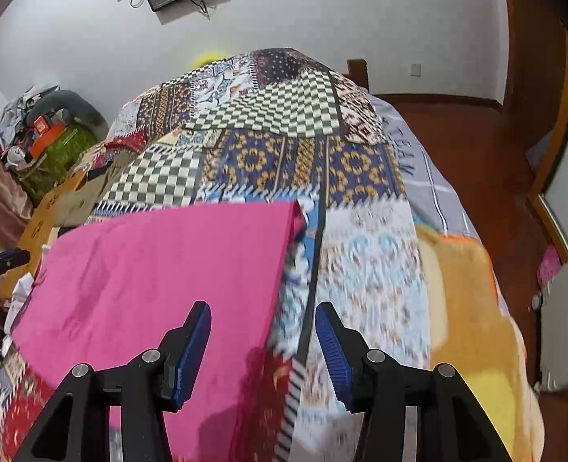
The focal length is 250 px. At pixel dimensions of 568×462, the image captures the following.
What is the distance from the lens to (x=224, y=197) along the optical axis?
0.328 metres

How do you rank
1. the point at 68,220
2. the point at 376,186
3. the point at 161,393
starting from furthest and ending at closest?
the point at 68,220 → the point at 376,186 → the point at 161,393

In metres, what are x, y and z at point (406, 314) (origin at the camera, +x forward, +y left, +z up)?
(0.177, -0.101, -0.065)

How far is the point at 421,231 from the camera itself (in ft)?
0.759

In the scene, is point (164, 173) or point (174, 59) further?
point (174, 59)

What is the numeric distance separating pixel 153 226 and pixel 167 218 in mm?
20

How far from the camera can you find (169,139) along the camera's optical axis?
1.208ft

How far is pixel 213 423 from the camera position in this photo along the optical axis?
0.116 m

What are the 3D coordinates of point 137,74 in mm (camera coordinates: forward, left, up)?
(1131, 870, 998)

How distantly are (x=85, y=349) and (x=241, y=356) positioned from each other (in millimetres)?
145

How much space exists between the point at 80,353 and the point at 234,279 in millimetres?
161

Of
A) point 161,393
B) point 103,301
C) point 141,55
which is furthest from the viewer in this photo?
point 141,55

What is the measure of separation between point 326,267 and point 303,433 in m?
0.149

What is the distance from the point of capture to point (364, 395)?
0.202 feet

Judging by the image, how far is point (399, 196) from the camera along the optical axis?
261 millimetres

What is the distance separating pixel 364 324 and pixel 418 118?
62.02 inches

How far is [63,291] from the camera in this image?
18.6 centimetres

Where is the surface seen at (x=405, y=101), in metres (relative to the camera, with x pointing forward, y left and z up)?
(1.422, -0.860, 0.903)

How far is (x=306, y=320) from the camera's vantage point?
8.08 inches

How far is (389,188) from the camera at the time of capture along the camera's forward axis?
0.905ft

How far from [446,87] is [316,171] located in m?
1.797

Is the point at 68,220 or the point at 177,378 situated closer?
the point at 177,378

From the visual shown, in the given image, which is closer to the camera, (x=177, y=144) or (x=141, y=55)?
(x=177, y=144)
